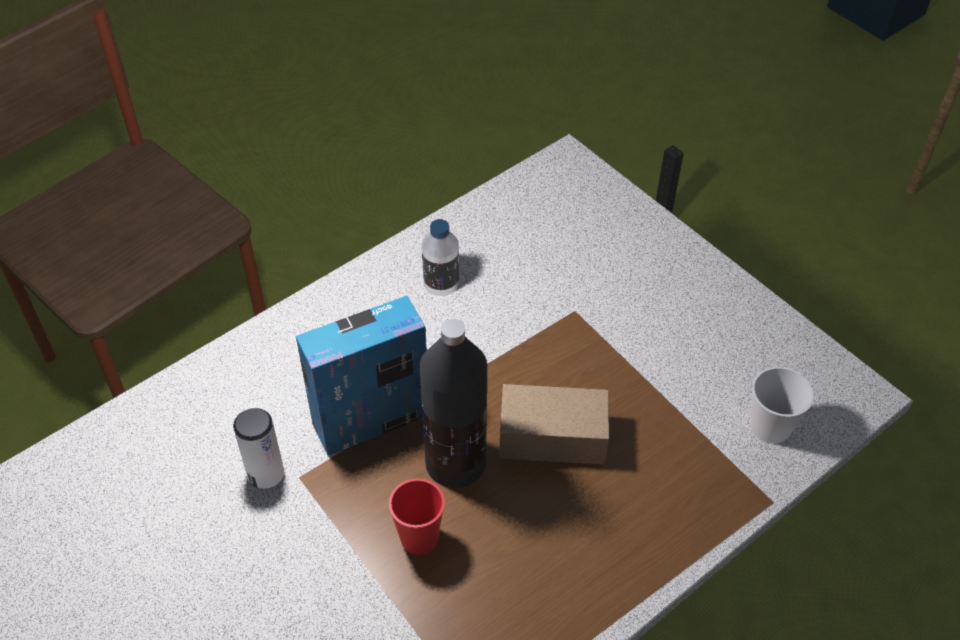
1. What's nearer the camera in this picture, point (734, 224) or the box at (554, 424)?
the box at (554, 424)
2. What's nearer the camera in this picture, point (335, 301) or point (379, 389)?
point (379, 389)
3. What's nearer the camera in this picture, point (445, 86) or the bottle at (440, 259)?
the bottle at (440, 259)
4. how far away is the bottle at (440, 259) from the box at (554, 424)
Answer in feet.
around 1.1 feet
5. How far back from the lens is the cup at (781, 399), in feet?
around 5.6 feet
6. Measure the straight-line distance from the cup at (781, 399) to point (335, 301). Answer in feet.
around 2.3 feet
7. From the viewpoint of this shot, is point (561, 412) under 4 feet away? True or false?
false
